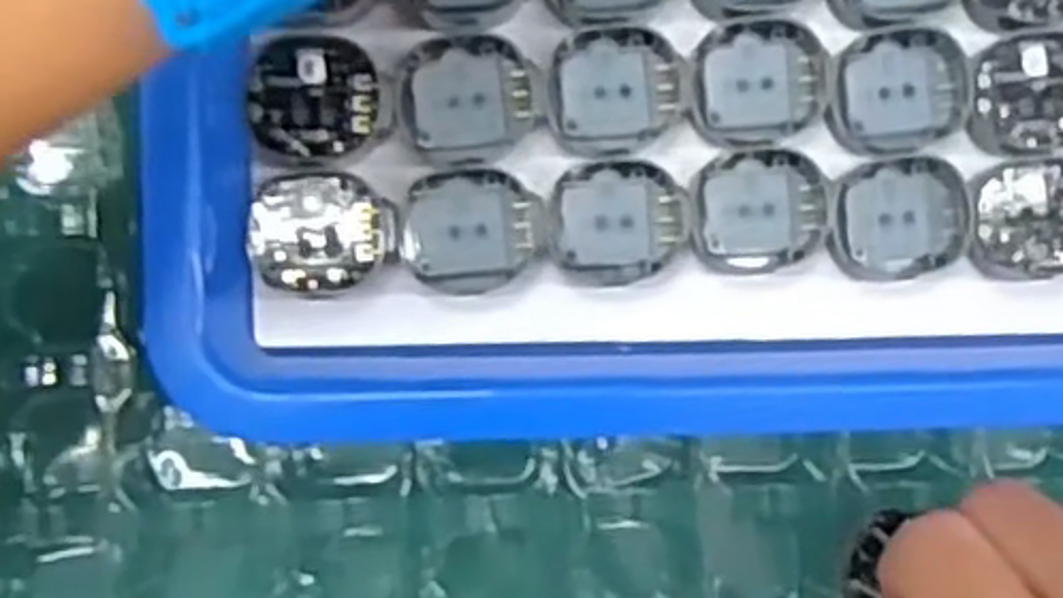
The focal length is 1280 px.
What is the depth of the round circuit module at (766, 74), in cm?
25.8
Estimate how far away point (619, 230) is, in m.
0.254
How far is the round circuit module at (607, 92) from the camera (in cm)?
25.6
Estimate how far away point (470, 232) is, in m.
0.254
